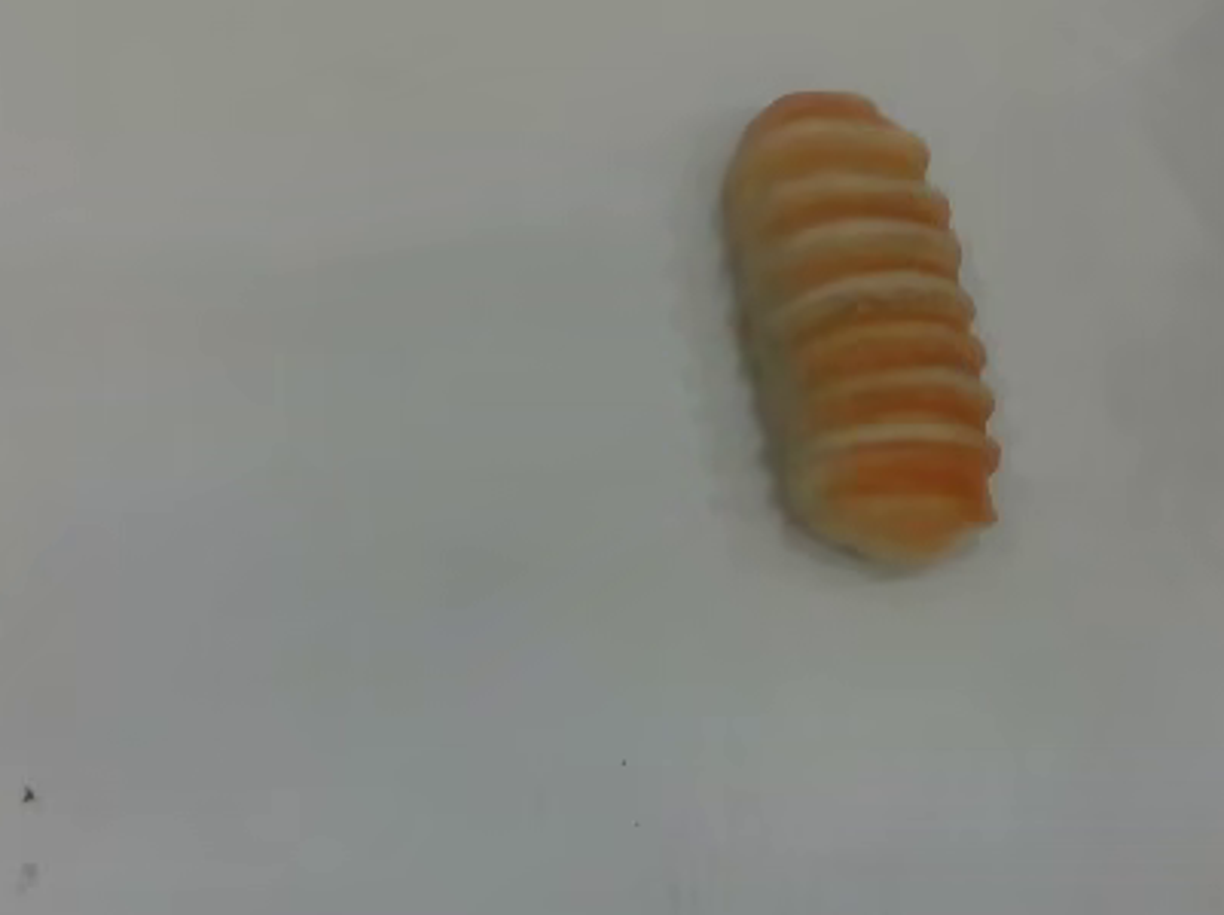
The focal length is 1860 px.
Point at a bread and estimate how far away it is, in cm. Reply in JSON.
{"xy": [856, 315], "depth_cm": 51.2}
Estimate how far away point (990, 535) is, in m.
0.534
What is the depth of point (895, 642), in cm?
51.9
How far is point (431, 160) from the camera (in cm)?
56.3
